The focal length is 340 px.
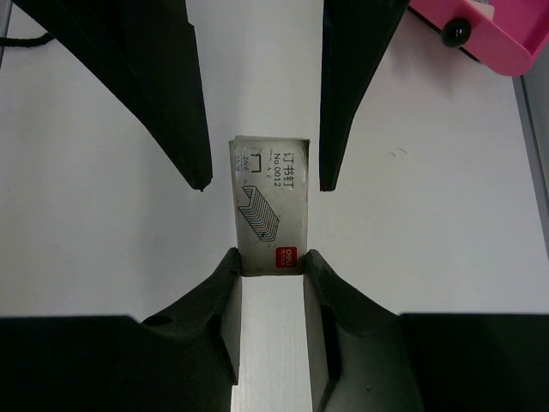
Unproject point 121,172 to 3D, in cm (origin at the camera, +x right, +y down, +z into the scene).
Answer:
(-17.2, -4.0, 36.3)

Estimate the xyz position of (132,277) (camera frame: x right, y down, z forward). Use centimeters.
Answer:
(-15.1, 6.9, 34.2)

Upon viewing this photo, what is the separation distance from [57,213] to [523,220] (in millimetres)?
590

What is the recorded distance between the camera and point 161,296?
345 mm

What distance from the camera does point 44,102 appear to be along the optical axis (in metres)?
0.362

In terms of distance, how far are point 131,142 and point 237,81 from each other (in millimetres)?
147

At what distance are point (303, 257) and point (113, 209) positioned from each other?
287 mm

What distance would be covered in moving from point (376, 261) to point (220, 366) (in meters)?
0.362

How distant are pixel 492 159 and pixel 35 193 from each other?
22.89 inches

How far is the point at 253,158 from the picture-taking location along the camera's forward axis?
0.127m

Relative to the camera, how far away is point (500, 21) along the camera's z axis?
0.388 m

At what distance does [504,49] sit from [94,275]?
49.4 cm

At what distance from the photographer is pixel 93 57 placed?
0.283ft

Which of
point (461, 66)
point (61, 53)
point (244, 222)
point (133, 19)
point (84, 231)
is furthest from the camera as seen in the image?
point (461, 66)

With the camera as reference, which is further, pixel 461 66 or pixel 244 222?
pixel 461 66

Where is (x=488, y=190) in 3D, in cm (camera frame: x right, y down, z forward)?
(29.4, -2.7, 47.3)

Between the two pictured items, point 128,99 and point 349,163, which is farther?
point 349,163

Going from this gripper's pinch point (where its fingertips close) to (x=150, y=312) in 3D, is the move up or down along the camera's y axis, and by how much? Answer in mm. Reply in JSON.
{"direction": "down", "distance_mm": 82}

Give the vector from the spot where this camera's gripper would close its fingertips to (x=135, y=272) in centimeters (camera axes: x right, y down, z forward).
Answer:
(-14.6, 4.2, 19.6)

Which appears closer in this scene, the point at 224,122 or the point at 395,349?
the point at 395,349

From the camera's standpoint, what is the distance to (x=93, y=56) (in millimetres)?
86

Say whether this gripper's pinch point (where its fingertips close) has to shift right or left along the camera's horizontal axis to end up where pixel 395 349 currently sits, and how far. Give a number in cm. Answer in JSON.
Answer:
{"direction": "right", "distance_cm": 1.7}

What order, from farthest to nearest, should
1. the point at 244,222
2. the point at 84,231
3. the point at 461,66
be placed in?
1. the point at 461,66
2. the point at 84,231
3. the point at 244,222

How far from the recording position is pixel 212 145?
1.296 feet

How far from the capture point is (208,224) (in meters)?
0.372

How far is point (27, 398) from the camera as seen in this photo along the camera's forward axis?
0.096 feet

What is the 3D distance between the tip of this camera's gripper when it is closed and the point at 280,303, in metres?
0.236
